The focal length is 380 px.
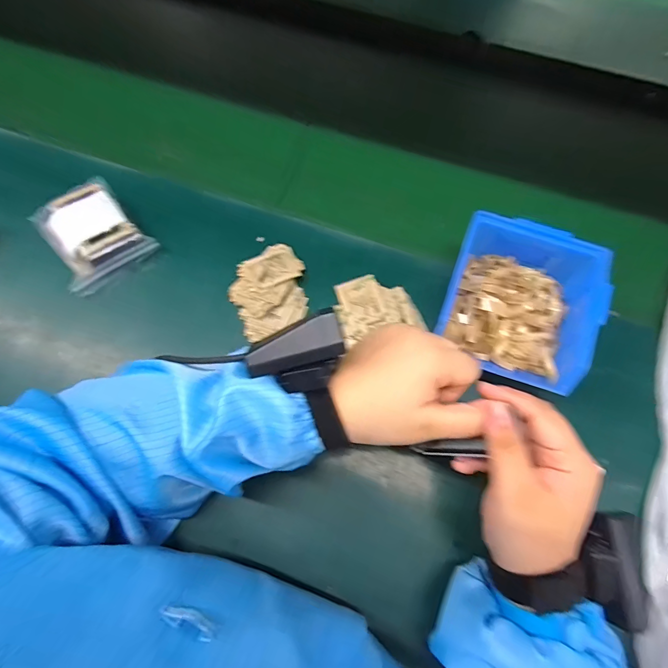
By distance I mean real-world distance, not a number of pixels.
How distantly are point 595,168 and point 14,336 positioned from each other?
2.877 feet

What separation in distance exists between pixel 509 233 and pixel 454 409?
0.188 meters

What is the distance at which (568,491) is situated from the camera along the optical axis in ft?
0.737

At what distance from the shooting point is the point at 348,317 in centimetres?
37.5

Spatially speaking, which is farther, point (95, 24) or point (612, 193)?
point (95, 24)

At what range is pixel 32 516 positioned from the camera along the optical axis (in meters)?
0.217

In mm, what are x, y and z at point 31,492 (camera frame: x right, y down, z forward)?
(-176, 94, 223)

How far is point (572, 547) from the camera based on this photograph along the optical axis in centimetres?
22.4

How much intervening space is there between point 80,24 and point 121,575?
1.086m

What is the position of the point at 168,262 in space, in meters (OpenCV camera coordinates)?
(-0.169, -0.071, 0.404)

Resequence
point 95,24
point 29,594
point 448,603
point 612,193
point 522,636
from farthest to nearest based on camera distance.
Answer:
point 95,24 > point 612,193 > point 448,603 > point 522,636 > point 29,594

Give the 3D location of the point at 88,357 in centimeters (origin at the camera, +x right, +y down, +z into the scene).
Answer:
(-24.0, 2.5, 38.3)

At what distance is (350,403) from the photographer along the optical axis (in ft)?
0.862

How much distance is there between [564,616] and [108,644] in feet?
0.838

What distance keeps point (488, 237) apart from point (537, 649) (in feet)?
1.015

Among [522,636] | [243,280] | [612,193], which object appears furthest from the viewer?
[612,193]

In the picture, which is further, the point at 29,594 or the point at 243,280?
the point at 243,280

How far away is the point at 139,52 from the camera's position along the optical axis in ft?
2.995

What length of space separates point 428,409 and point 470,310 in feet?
0.436

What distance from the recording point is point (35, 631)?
0.169 metres

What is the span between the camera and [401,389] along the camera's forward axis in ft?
0.834

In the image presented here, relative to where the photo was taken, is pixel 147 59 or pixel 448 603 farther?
pixel 147 59

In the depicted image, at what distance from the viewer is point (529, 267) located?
369 mm
